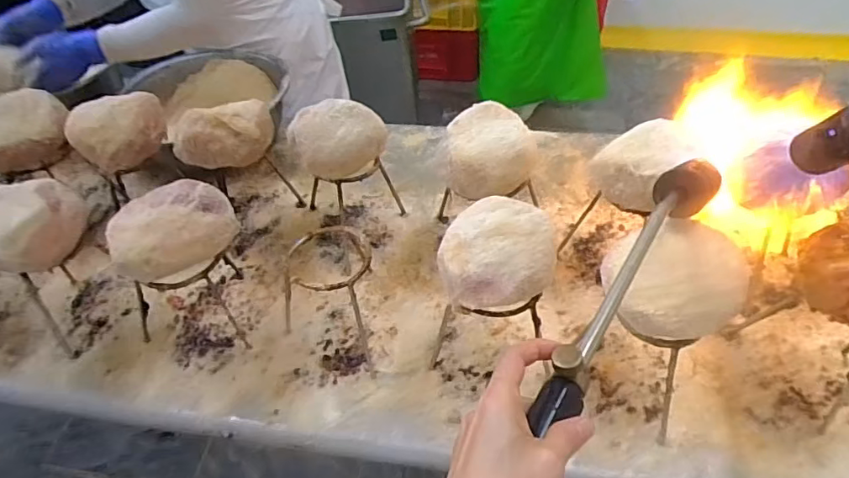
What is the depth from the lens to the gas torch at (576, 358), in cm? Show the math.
Opposite edges: (702, 160), (534, 436)
Real size parallel to the image plane: about 27.5 cm
Size in pixels = sqrt((702 - 534)^2 + (436 - 160)^2) = 323 px
Focal length: about 530 px
Depth = focal length * real size / size in pixels = 530 * 27.5 / 323 = 45.1 cm
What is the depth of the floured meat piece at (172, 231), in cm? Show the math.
Opposite edges: (109, 255), (233, 207)
Real size parallel to the image plane: about 15.3 cm
Size in pixels = sqrt((233 - 109)^2 + (255 - 207)^2) = 133 px
Depth = focal length * real size / size in pixels = 530 * 15.3 / 133 = 61.0 cm
